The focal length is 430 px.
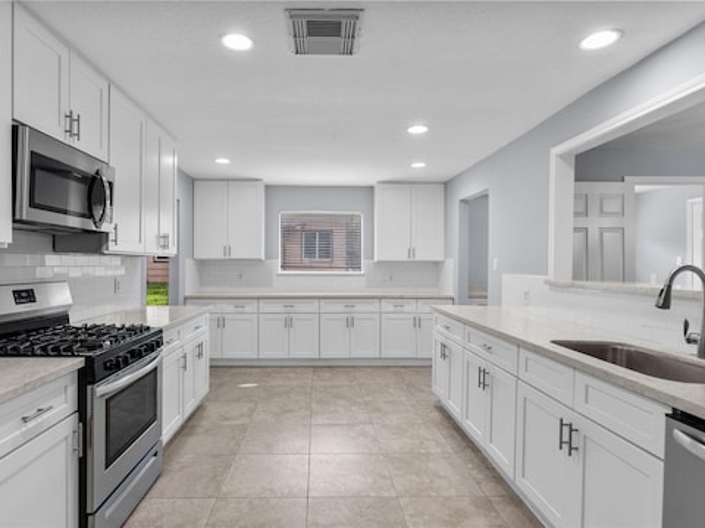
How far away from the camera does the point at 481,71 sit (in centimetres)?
242

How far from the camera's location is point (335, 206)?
602 cm

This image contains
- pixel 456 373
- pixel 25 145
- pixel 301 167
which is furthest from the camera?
pixel 301 167

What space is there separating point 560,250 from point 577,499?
1.74 m

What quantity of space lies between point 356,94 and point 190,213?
3.37 m

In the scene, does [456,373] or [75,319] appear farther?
[456,373]

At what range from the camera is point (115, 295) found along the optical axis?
3.19m

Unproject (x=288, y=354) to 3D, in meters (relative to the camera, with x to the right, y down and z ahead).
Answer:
(-0.79, 1.11, 5.21)

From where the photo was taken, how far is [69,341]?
6.27 ft

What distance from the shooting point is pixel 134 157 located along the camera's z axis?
279cm

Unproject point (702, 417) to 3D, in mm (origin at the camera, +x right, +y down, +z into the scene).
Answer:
(962, 423, 1250)

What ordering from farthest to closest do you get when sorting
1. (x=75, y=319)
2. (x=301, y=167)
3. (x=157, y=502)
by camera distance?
1. (x=301, y=167)
2. (x=75, y=319)
3. (x=157, y=502)

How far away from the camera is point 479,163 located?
4611 millimetres

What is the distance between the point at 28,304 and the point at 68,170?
0.74 m

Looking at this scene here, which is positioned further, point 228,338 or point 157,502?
point 228,338

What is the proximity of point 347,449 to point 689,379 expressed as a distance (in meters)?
1.96

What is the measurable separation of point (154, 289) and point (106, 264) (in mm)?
2324

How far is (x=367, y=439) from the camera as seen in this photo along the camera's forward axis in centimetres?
313

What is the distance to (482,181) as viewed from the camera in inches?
178

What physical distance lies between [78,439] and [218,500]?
0.92 m

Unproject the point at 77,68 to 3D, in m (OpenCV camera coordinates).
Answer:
(-1.41, -1.01, 2.11)

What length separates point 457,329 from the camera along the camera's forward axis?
326 cm

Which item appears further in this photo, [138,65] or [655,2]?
[138,65]
